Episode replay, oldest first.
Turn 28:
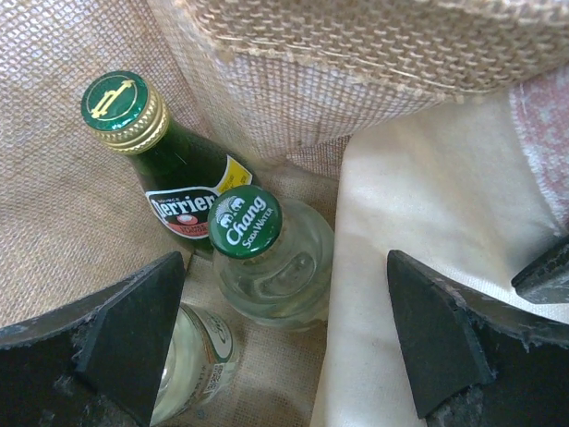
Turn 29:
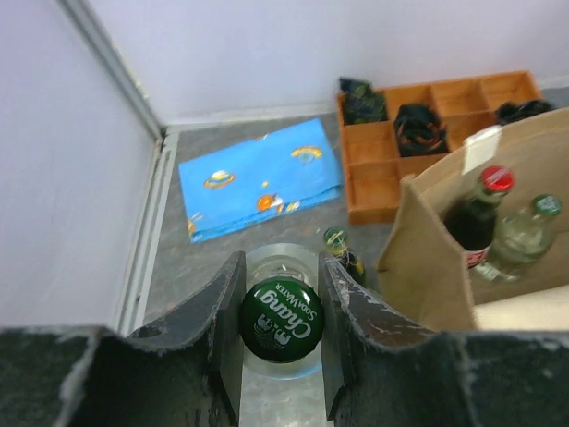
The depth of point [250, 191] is 25.1 in.
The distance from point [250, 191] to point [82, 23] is 14.7 in.
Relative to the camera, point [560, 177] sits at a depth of 15.9 in.
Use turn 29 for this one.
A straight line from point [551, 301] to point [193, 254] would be 19.2 in long.
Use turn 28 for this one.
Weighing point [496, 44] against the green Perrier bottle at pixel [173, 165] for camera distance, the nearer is point [496, 44].
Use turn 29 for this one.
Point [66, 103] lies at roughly 21.2 in from the camera.
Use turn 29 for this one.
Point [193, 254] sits 23.8 in from the camera.
